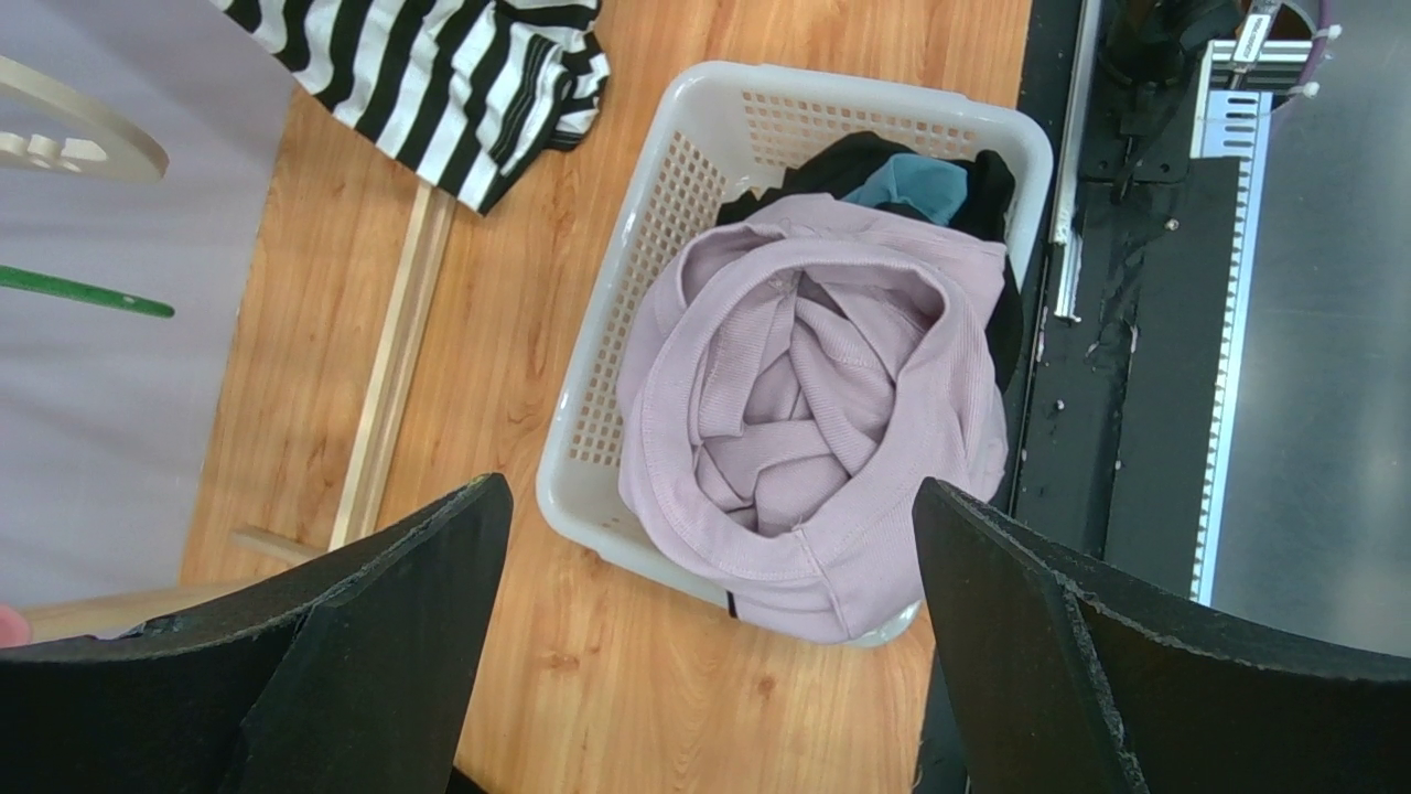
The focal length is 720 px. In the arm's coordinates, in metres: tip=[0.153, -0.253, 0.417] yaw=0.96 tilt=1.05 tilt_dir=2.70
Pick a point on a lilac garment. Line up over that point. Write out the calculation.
Lilac garment: at (811, 414)
Spot straight below the gripper: (829, 506)
Gap right in the picture: about -0.010 m
Gap up in the picture: about 0.046 m
Picture right, in the arm's axes = (cos(yaw), sin(yaw)) = (cos(0.96), sin(0.96)) = (0.574, 0.819)
Picture up, in the arm's axes = (-sin(yaw), cos(yaw)) = (-0.819, 0.574)
Move = gap right * picture right + gap up * picture up = -0.010 * (0.574, 0.819) + 0.046 * (-0.819, 0.574) = (-0.043, 0.018) m
Goal = tip + move = (0.153, -0.253) + (-0.043, 0.018) = (0.110, -0.235) m
Distance to move = sqrt((-0.043)^2 + 0.018^2) = 0.047 m
Already lined up (within 0.02 m)? 0.047 >= 0.02, so no
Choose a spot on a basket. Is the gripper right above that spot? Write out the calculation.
Basket: at (663, 199)
Spot straight below the gripper: (829, 506)
Gap right in the picture: about -0.134 m
Gap up in the picture: about 0.222 m
Picture right, in the arm's axes = (cos(yaw), sin(yaw)) = (cos(0.96), sin(0.96)) = (0.574, 0.819)
Picture up, in the arm's axes = (-sin(yaw), cos(yaw)) = (-0.819, 0.574)
Move = gap right * picture right + gap up * picture up = -0.134 * (0.574, 0.819) + 0.222 * (-0.819, 0.574) = (-0.259, 0.018) m
Goal = tip + move = (0.153, -0.253) + (-0.259, 0.018) = (-0.106, -0.235) m
Distance to move = sqrt((-0.259)^2 + 0.018^2) = 0.260 m
Lined up (within 0.02 m)? 0.260 >= 0.02, so no
